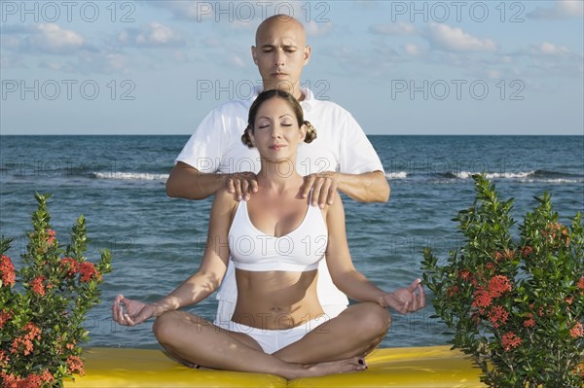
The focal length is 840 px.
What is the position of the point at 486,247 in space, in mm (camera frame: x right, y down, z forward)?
(927, 256, 4020)

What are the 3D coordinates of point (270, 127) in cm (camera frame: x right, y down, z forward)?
(-11, -35, 441)

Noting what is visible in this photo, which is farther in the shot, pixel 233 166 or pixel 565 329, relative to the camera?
pixel 233 166

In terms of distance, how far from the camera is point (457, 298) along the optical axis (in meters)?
4.04

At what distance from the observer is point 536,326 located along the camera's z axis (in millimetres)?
3918

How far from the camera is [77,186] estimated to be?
85.6ft

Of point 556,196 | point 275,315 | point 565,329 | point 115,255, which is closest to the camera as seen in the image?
point 565,329

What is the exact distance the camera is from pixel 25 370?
4051mm

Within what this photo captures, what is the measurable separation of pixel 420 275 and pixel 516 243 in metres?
7.01

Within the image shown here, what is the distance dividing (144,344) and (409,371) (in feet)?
13.0

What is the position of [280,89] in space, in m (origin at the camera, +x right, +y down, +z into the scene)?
(-0.06, -0.59, 4.75)

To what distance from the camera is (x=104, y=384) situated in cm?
432

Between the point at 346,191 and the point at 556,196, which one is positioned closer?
the point at 346,191

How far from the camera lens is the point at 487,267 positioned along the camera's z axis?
4008 mm

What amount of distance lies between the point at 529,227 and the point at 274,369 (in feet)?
4.83

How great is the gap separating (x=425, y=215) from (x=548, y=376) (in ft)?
44.1

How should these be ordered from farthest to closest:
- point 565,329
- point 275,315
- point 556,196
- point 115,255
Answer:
1. point 556,196
2. point 115,255
3. point 275,315
4. point 565,329

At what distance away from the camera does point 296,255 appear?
447 centimetres

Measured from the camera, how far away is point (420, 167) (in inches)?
1425

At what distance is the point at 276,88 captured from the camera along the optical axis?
4.98 m

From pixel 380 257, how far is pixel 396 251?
48 centimetres

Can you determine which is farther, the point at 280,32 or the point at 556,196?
the point at 556,196

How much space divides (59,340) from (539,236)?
7.70ft
